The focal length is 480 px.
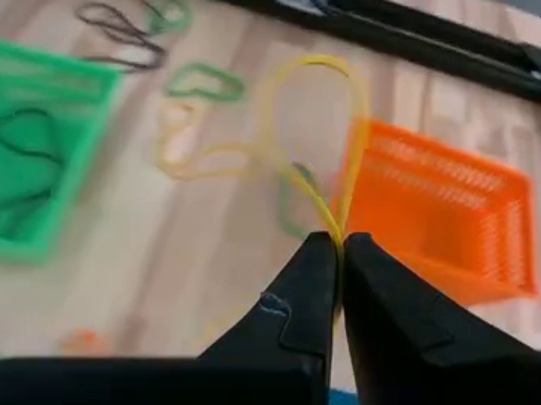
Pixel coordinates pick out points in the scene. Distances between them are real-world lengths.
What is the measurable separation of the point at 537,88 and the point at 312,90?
26.2 cm

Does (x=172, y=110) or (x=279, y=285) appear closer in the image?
(x=279, y=285)

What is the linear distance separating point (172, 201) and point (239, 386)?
13.70 inches

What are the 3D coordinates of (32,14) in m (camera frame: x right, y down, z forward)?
(-0.220, -0.175, 0.451)

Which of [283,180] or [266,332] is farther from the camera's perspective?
[283,180]

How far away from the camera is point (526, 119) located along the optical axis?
508mm

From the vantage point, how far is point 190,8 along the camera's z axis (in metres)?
0.499

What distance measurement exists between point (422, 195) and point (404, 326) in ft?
1.212

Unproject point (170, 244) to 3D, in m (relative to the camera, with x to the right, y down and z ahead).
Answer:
(-0.071, 0.030, 0.357)

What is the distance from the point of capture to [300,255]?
0.093m

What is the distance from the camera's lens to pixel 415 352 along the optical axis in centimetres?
6.2

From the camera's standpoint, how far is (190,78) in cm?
44.6

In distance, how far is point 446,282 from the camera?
1.117 feet

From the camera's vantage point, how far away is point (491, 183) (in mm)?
394

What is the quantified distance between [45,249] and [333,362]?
203 millimetres

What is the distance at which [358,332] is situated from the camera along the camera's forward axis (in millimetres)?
88

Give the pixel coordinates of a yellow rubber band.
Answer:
[324, 134]

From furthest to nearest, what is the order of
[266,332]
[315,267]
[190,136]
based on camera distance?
[190,136] → [315,267] → [266,332]
